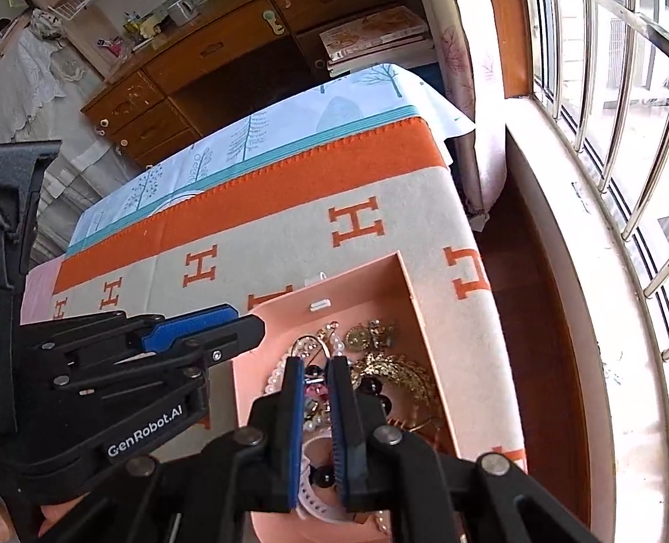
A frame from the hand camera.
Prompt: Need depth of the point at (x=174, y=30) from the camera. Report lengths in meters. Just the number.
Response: 0.911

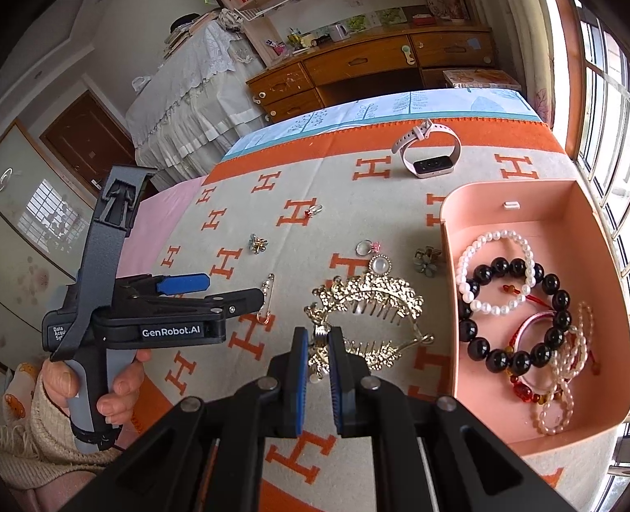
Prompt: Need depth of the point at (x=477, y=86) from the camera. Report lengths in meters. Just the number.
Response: 0.501

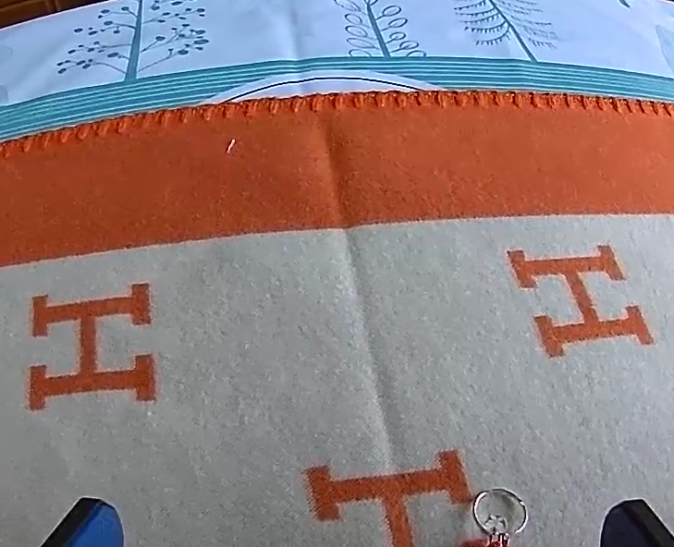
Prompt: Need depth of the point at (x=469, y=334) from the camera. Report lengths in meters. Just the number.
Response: 0.183

